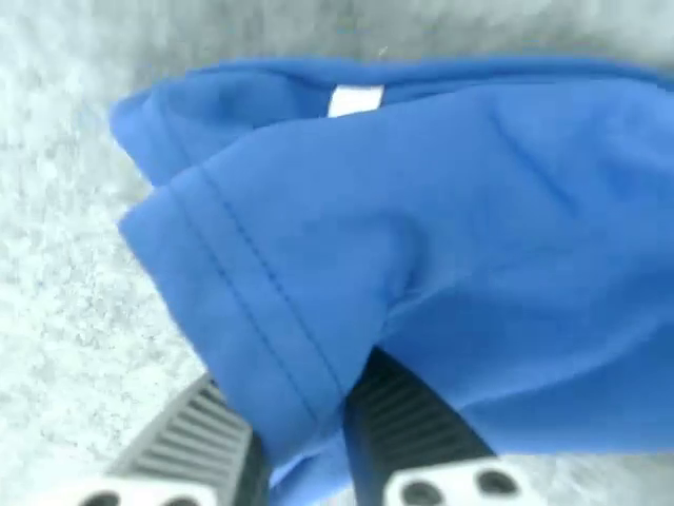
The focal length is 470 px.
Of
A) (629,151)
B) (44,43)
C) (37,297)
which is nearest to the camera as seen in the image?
(629,151)

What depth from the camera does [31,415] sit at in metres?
0.207

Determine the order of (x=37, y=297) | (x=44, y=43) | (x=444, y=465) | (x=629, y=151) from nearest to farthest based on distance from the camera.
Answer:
(x=444, y=465) → (x=629, y=151) → (x=44, y=43) → (x=37, y=297)

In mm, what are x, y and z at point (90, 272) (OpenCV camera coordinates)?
(-92, 7, 180)

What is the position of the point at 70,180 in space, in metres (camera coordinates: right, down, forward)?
(-0.093, -0.026, 0.167)

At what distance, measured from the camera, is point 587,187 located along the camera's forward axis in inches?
5.16

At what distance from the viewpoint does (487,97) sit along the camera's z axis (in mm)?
127

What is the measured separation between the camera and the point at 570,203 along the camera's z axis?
0.433 ft

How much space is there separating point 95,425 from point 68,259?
77 millimetres

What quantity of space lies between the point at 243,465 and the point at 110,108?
0.128 metres

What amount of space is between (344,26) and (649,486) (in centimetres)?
21.5

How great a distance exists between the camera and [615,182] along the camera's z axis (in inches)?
5.12

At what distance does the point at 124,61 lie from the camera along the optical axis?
15.2 centimetres

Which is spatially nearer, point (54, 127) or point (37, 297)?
point (54, 127)

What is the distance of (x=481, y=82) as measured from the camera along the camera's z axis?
0.433 feet

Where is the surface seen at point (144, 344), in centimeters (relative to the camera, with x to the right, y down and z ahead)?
(-7.6, 3.6, 18.9)

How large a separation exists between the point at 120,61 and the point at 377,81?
0.271ft

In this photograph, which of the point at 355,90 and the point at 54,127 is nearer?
the point at 355,90

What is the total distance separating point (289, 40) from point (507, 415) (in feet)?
0.440

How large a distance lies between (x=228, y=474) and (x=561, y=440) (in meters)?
0.116

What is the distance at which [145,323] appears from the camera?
0.609 feet

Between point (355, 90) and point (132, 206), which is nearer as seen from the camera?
point (355, 90)

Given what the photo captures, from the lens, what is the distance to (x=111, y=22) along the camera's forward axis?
0.485 ft
